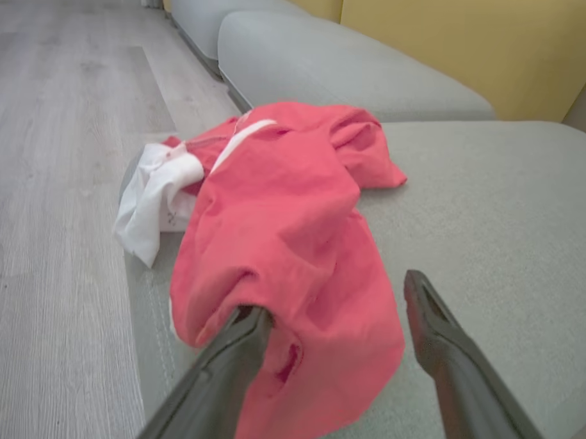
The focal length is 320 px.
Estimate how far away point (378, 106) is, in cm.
73.8
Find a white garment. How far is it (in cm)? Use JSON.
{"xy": [155, 202], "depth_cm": 25.8}
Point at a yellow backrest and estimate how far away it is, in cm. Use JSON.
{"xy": [516, 47], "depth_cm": 99.7}
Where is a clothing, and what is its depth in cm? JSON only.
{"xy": [314, 155], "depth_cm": 21.1}
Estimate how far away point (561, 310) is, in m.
0.301
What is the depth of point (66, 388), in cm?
50.6
